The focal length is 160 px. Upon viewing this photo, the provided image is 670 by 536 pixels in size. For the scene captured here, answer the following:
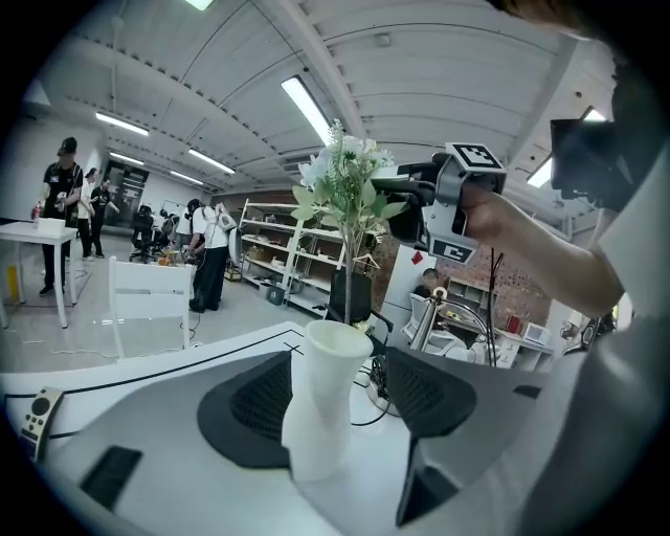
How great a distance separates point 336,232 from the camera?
2481 mm

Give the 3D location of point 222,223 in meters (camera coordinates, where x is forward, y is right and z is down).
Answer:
(1.536, -1.322, -0.538)

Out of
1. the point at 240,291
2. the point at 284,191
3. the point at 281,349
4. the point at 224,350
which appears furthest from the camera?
the point at 284,191

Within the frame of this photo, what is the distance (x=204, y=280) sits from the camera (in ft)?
5.09

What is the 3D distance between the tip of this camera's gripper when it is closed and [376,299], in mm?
2790

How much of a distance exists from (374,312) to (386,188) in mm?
1474

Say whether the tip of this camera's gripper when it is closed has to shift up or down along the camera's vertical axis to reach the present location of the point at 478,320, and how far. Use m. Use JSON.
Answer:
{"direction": "down", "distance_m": 0.052}

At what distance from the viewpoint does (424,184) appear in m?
0.17

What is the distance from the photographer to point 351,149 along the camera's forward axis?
0.20 m

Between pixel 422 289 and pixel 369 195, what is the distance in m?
1.95

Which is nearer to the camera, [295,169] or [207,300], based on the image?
[207,300]

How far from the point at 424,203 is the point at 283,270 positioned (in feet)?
9.28

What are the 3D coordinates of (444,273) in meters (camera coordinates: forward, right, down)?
(2.346, 1.764, 0.054)

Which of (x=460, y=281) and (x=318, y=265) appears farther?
(x=318, y=265)

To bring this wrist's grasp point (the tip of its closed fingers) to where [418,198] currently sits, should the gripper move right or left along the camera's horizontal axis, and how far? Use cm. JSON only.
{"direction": "right", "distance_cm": 10.4}

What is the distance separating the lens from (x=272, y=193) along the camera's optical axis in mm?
4004

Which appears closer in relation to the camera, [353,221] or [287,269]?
[353,221]

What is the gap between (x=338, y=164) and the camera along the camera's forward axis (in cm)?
20.9

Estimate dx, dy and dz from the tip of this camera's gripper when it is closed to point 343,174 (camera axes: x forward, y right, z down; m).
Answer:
(0.102, 0.000, -0.195)

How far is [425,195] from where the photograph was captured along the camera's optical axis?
0.18m

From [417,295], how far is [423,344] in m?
1.62

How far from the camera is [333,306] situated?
1396 mm

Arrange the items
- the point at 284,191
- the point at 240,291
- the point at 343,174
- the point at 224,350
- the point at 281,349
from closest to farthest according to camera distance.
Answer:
1. the point at 343,174
2. the point at 224,350
3. the point at 281,349
4. the point at 240,291
5. the point at 284,191

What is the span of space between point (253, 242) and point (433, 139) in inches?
153.68

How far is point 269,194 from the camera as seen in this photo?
4060 millimetres

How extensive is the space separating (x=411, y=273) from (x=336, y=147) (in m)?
2.08

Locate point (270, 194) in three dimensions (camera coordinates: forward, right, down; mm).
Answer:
(4041, -1917, -2171)
